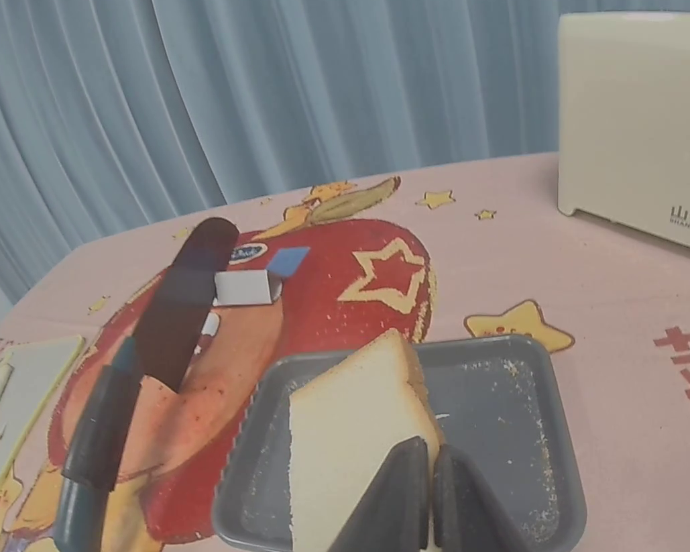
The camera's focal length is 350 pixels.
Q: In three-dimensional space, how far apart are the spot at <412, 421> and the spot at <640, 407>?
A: 117 mm.
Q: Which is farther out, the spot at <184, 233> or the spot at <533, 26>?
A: The spot at <533, 26>.
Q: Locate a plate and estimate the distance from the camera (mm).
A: <513, 451>, 125 mm
